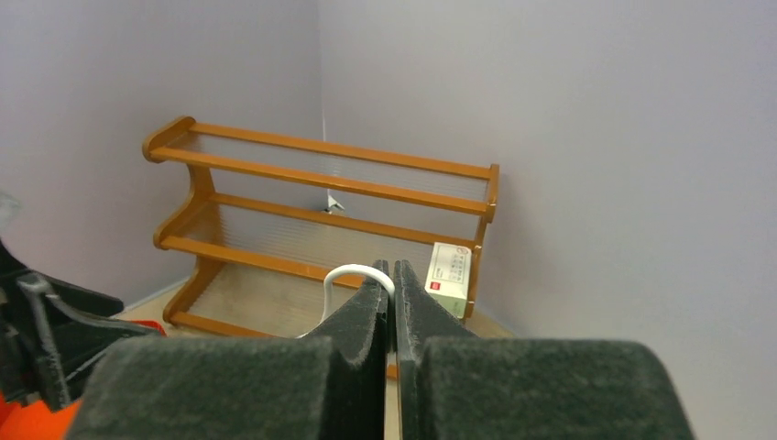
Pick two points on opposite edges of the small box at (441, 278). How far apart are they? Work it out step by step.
True size ≈ 5.3 cm
Endpoints: (427, 276), (467, 283)
Apparent size = √((467 − 427)² + (283 − 276)²) = 41 px
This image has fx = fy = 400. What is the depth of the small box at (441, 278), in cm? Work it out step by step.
Depth = focal length × true size ÷ apparent size = 400 × 5.3 ÷ 41 = 51.7 cm
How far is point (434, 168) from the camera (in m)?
0.560
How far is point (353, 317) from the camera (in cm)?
8.9
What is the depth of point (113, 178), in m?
0.629
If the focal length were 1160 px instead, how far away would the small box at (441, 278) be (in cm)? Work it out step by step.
Depth = focal length × true size ÷ apparent size = 1160 × 5.3 ÷ 41 = 150.0 cm
